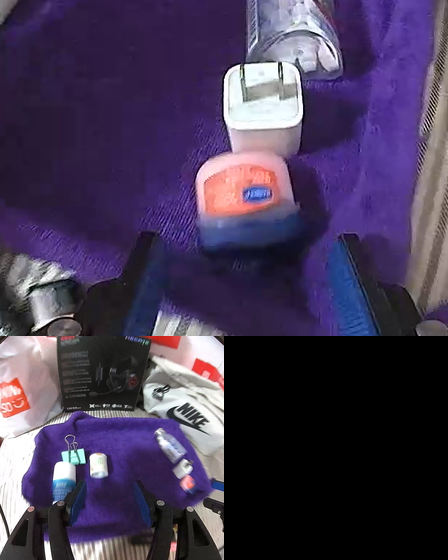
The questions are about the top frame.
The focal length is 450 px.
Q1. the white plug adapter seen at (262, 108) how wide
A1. 2.8 centimeters

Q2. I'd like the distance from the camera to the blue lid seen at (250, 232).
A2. 14.3 centimeters

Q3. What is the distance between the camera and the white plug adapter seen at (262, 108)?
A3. 15.3 centimeters

